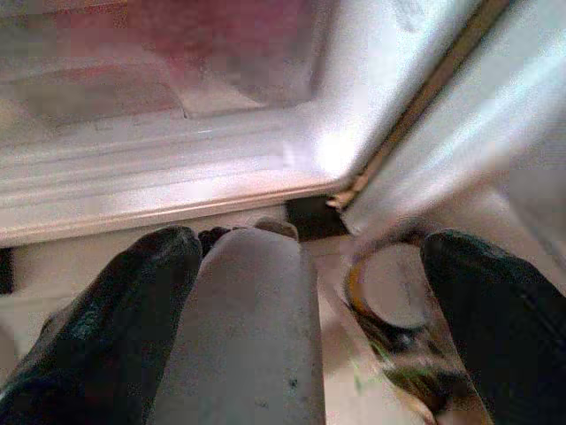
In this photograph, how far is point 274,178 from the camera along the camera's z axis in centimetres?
41.6

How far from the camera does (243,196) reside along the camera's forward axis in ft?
1.37

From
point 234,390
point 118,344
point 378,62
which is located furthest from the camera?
point 378,62

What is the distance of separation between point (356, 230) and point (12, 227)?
0.38 meters

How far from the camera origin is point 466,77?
170 mm

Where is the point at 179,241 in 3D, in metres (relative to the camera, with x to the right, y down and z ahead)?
(-0.026, 0.008, 0.090)

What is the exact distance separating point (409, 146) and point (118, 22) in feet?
0.77

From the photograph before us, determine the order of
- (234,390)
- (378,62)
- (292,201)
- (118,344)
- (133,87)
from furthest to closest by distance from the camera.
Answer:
(292,201) > (133,87) > (378,62) > (234,390) > (118,344)

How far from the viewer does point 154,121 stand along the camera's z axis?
0.42 metres

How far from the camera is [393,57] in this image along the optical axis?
9.56 inches

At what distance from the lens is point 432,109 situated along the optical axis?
205 millimetres

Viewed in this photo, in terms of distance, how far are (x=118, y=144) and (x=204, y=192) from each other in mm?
114

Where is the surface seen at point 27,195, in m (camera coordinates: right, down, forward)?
(-0.281, -0.014, 0.394)

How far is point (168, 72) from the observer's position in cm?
34.0

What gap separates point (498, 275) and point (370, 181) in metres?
0.26

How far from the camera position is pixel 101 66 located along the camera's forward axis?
0.32m

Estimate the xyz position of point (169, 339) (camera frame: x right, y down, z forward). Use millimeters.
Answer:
(-26, 30, 83)

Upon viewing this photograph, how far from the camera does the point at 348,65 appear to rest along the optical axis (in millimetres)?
320

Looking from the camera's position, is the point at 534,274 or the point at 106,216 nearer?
the point at 534,274

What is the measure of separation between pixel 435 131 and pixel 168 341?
184 mm

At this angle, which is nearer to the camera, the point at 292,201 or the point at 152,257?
the point at 152,257

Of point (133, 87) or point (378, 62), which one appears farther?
point (133, 87)

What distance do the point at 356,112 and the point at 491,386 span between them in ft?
0.94
